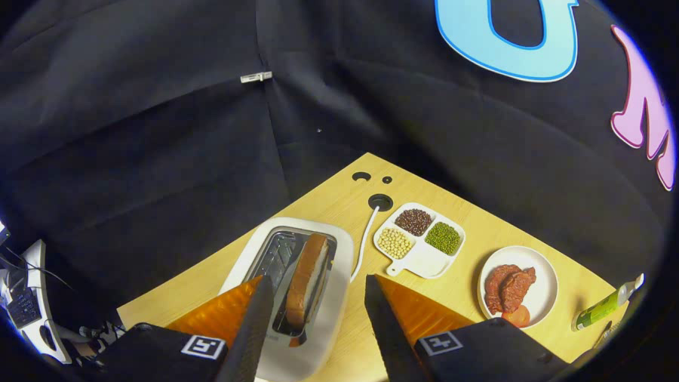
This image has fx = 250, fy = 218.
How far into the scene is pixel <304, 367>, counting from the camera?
16.3 centimetres
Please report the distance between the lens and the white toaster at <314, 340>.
18.6 centimetres
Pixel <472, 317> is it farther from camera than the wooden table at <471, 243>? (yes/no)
no
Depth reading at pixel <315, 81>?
68.6 centimetres
